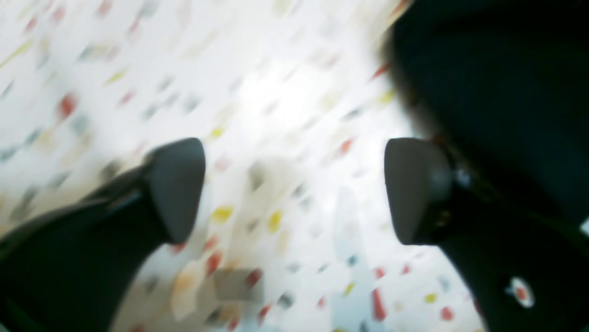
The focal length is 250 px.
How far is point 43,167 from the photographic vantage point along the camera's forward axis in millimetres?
143

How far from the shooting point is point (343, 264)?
0.532 feet

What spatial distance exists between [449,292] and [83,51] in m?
0.279

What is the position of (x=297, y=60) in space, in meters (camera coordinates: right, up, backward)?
(-0.001, 0.072, -0.166)

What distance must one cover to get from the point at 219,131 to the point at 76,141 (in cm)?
8.3

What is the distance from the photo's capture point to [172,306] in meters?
0.148

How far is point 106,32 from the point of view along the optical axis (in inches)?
5.92

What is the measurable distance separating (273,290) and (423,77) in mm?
172

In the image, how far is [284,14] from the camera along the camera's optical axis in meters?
0.165

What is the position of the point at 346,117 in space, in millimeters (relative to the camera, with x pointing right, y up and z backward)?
(31, 34, -168)

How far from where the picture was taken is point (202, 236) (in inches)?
6.03

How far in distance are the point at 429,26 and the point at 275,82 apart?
11.0 centimetres

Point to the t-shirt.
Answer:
(497,92)

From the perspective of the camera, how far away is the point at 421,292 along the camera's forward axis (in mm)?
166

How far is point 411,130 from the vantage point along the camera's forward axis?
17.2 cm
